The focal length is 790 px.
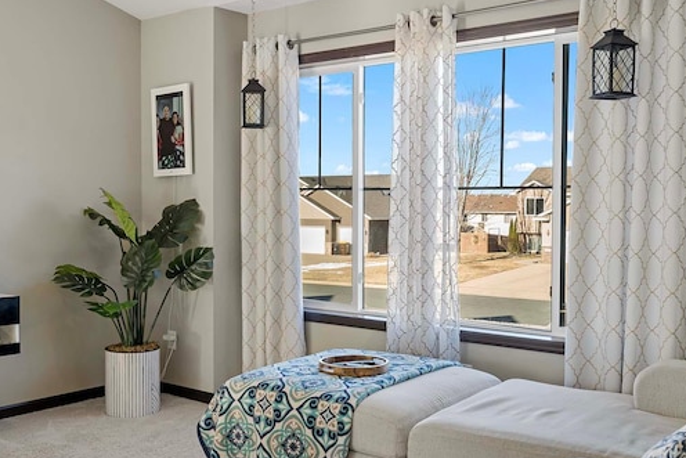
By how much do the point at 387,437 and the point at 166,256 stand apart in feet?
8.67

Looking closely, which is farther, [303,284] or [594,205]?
[303,284]

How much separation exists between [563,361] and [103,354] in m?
2.98

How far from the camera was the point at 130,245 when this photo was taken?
205 inches

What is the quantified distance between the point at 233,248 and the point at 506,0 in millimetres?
2246

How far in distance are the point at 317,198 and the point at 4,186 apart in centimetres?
191

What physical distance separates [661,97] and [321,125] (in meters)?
2.13

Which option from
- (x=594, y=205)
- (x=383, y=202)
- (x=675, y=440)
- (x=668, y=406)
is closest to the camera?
(x=675, y=440)

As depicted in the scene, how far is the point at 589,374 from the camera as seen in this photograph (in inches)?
149

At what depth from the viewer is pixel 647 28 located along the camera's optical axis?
11.9 feet

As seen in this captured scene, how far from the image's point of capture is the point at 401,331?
4.40 meters

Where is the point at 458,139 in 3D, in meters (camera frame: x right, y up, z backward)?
(0.65, 0.51, -4.53)

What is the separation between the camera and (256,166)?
16.3ft

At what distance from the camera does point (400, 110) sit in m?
4.41

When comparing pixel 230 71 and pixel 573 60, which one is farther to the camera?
pixel 230 71

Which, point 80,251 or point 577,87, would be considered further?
point 80,251

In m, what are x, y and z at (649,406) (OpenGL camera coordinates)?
(1.19, -0.69, -3.13)

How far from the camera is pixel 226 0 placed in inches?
191

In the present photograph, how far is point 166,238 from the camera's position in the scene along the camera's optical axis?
495 cm

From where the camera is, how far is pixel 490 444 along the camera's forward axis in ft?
9.23

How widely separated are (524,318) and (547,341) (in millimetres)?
321

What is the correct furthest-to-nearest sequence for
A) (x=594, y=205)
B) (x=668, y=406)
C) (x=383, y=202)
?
(x=383, y=202)
(x=594, y=205)
(x=668, y=406)

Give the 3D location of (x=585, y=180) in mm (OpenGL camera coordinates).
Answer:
(1146, 228, -3814)
